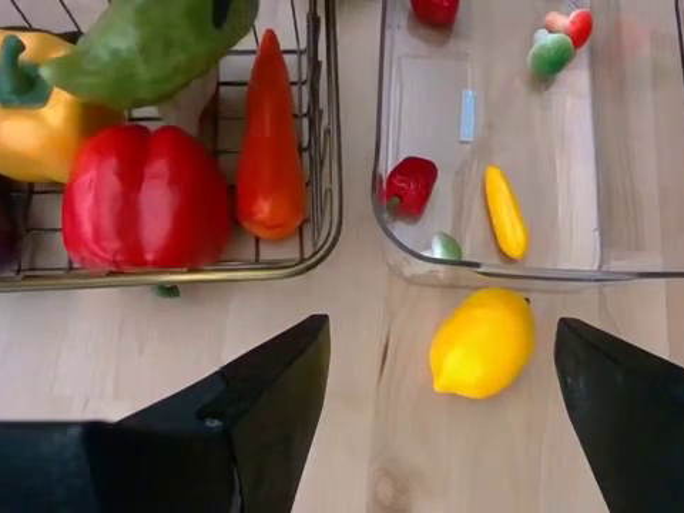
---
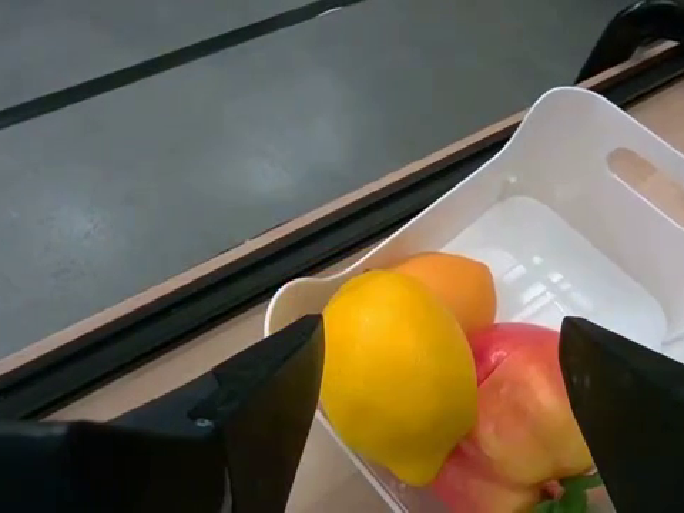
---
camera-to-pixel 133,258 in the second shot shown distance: 46.5 inches
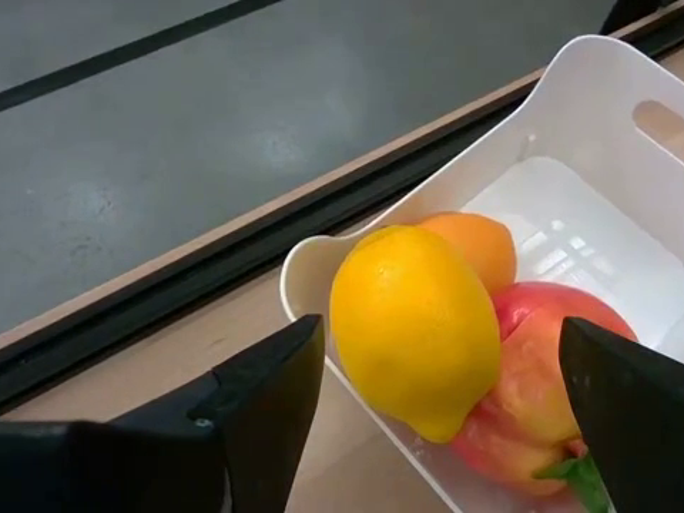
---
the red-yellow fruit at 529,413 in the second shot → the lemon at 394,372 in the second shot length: 2.2 inches
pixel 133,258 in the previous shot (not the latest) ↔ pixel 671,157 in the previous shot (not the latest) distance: 46.5 inches
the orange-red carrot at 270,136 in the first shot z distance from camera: 10.8 inches
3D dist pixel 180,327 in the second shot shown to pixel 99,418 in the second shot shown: 2.1 inches
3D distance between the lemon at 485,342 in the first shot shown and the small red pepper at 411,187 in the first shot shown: 4.0 inches
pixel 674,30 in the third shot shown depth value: 12.9 inches
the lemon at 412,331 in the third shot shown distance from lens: 5.1 inches
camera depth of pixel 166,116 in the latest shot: 52.7 inches
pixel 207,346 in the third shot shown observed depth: 9.0 inches
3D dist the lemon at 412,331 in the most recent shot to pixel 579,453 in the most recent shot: 2.8 inches
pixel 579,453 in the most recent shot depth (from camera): 5.6 inches
